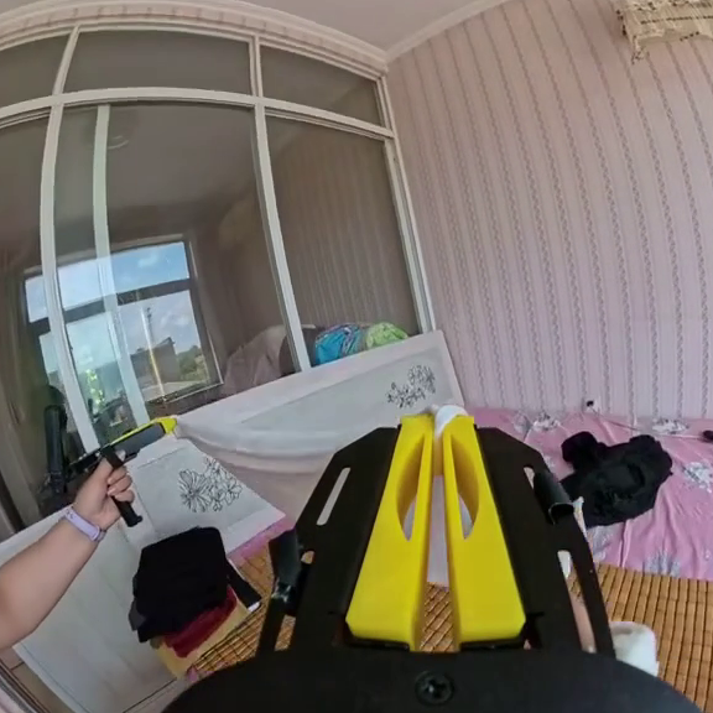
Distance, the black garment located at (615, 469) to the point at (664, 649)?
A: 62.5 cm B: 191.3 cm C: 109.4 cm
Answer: A
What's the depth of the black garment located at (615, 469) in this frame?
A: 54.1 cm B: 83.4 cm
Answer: B
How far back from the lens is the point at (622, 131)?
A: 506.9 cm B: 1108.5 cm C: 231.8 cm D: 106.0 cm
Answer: D
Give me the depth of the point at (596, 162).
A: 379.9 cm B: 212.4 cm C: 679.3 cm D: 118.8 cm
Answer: D
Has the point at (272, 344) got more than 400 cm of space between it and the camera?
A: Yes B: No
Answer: B
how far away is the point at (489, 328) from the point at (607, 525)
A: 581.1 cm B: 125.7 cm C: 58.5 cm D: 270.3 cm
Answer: B
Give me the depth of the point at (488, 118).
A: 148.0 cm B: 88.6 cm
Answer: A
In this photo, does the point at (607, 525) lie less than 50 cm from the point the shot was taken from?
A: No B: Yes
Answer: A
